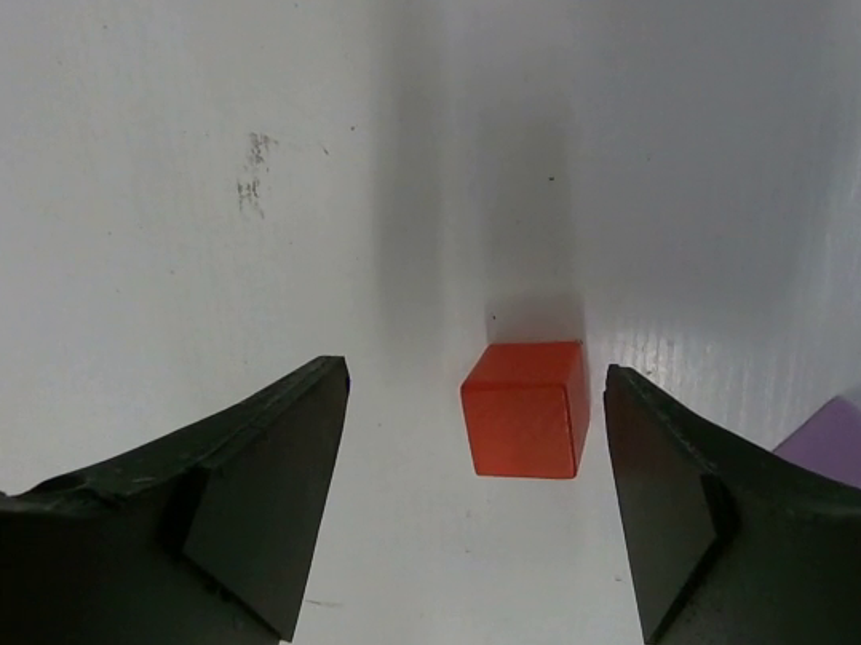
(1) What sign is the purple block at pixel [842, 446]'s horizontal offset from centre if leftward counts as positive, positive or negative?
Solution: negative
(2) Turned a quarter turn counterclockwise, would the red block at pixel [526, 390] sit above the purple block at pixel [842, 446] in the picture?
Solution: no
